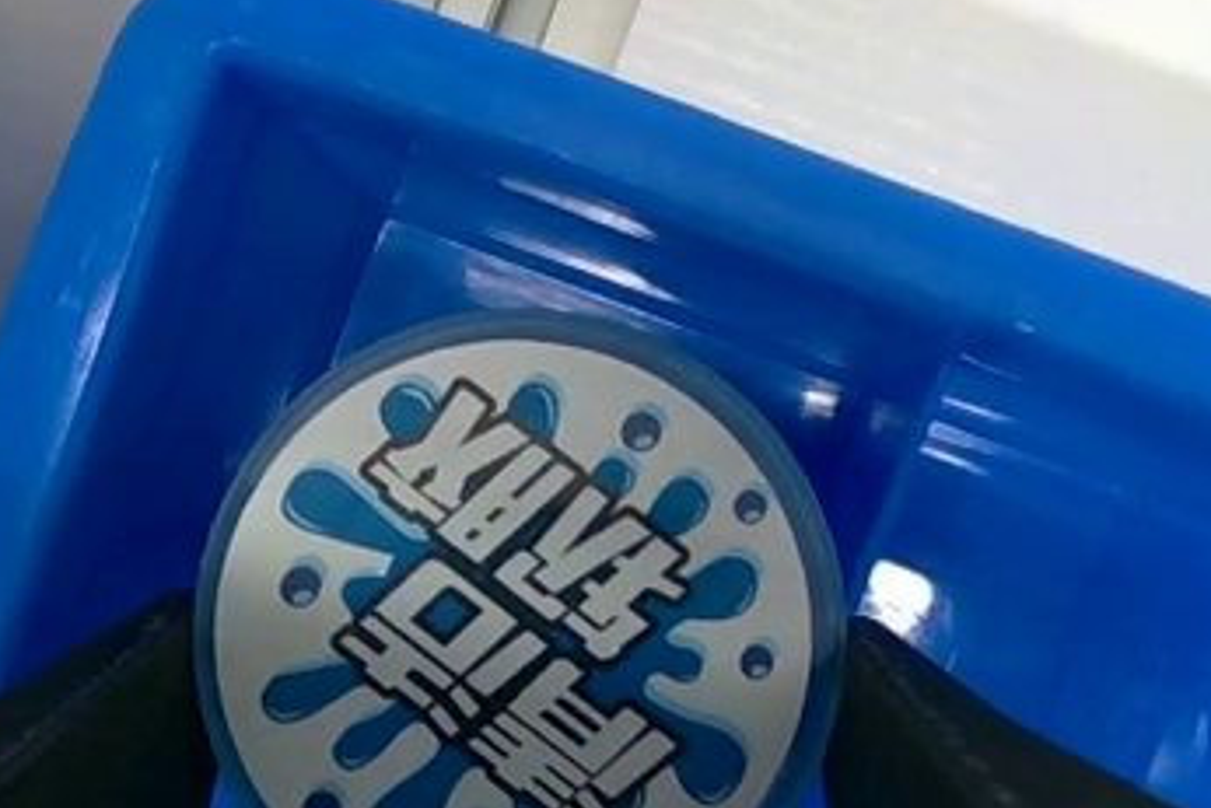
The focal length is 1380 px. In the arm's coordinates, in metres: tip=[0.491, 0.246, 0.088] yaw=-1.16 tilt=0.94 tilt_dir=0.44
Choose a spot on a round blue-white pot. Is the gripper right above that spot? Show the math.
Round blue-white pot: at (523, 634)
Going straight down, the gripper lands at: (518, 641)
Gap right in the picture: about 0.003 m
Gap up in the picture: about 0.002 m
Picture right, in the arm's axes = (cos(yaw), sin(yaw)) = (cos(-1.16), sin(-1.16)) = (0.399, -0.917)
Picture up, in the arm's axes = (-sin(yaw), cos(yaw)) = (0.917, 0.399)
Move = gap right * picture right + gap up * picture up = 0.003 * (0.399, -0.917) + 0.002 * (0.917, 0.399) = (0.003, -0.002) m
Target = tip + move = (0.491, 0.246) + (0.003, -0.002) = (0.494, 0.244) m
Length of the move = sqrt(0.003^2 + (-0.002)^2) = 0.004 m
Lined up (within 0.02 m)? 0.004 < 0.02, so yes
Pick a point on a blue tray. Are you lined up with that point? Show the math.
Blue tray: at (1135, 582)
Going straight down, the gripper lands at: (518, 641)
Gap right in the picture: about 0.088 m
Gap up in the picture: about 0.006 m
Picture right, in the arm's axes = (cos(yaw), sin(yaw)) = (cos(-1.16), sin(-1.16)) = (0.399, -0.917)
Picture up, in the arm's axes = (-sin(yaw), cos(yaw)) = (0.917, 0.399)
Move = gap right * picture right + gap up * picture up = 0.088 * (0.399, -0.917) + 0.006 * (0.917, 0.399) = (0.041, -0.078) m
Target = tip + move = (0.491, 0.246) + (0.041, -0.078) = (0.532, 0.168) m
Length of the move = sqrt(0.041^2 + (-0.078)^2) = 0.088 m
Lined up (within 0.02 m)? 0.088 >= 0.02, so no
